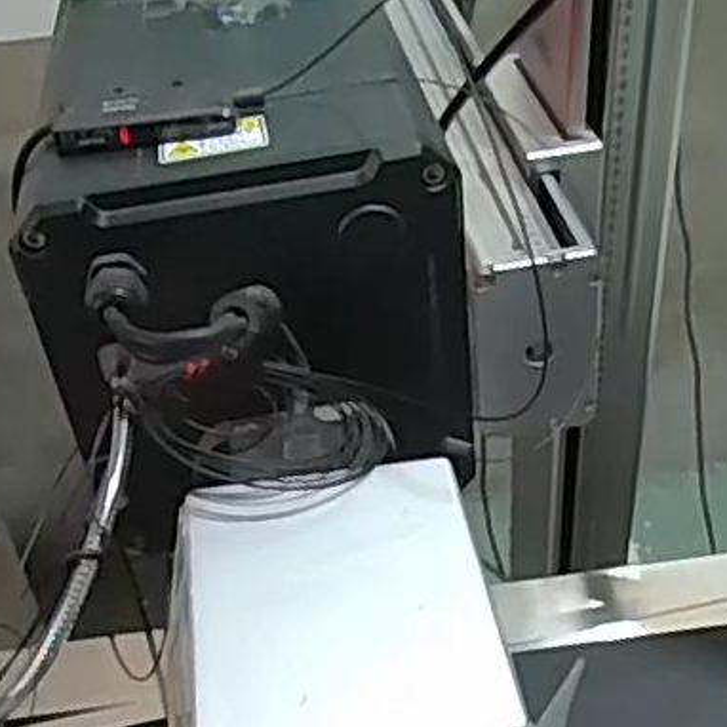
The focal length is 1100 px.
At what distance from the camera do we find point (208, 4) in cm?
55.4

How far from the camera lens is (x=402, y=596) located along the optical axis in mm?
349

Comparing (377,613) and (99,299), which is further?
(99,299)

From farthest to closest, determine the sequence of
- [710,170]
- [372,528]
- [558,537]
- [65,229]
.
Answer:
[710,170] → [558,537] → [65,229] → [372,528]

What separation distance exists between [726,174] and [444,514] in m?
1.137

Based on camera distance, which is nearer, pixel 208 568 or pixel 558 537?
pixel 208 568

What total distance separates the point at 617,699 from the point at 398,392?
0.758ft

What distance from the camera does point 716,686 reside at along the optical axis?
59.1 centimetres

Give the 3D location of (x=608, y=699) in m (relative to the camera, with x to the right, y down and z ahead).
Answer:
(0.127, 0.175, 0.577)

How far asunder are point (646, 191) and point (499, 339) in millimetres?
154

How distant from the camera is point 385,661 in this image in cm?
32.9

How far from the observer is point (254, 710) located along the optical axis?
12.48 inches

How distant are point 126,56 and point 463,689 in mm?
326

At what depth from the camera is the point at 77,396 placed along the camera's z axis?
448 mm

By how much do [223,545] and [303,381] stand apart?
0.333 ft

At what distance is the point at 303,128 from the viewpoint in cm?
43.6

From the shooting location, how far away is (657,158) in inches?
27.58

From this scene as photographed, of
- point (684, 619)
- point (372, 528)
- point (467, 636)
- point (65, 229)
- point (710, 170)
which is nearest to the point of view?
point (467, 636)

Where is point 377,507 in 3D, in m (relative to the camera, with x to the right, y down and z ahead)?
(0.005, 0.050, 0.379)

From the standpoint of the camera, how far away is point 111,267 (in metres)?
0.411

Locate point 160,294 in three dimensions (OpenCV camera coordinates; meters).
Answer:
(-0.080, -0.027, 0.430)

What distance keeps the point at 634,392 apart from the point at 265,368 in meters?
0.440

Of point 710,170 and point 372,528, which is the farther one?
point 710,170
